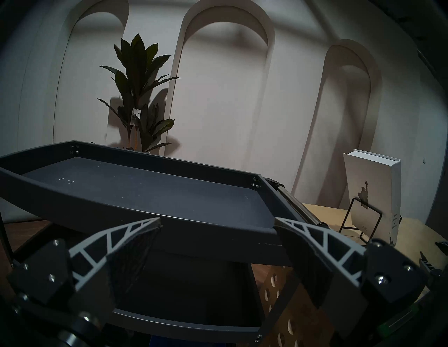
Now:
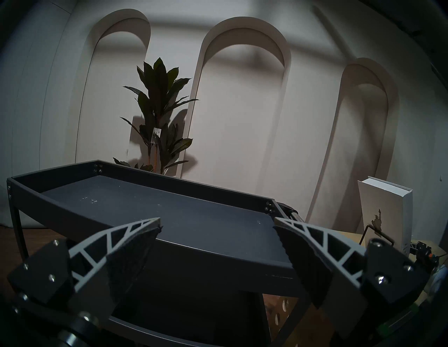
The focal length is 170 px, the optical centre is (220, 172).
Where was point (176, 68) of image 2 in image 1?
[156, 45]
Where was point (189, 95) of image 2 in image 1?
[170, 74]
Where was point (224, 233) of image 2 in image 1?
[212, 207]
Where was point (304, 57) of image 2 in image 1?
[288, 36]
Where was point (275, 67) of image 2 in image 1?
[259, 46]
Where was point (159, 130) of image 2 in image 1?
[138, 111]
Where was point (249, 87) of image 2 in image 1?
[233, 65]
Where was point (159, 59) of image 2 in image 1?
[137, 35]
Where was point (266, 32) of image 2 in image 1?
[249, 10]
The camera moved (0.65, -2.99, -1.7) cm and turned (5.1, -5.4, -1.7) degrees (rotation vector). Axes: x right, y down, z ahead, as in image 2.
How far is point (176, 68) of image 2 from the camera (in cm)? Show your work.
In image 1: (156, 45)
Lens distortion: too large to triangulate
Depth by eye ≈ 110.6 cm
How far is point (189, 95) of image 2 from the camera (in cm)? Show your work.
In image 1: (170, 74)
Lens distortion: too large to triangulate
Depth by eye ≈ 143.7 cm
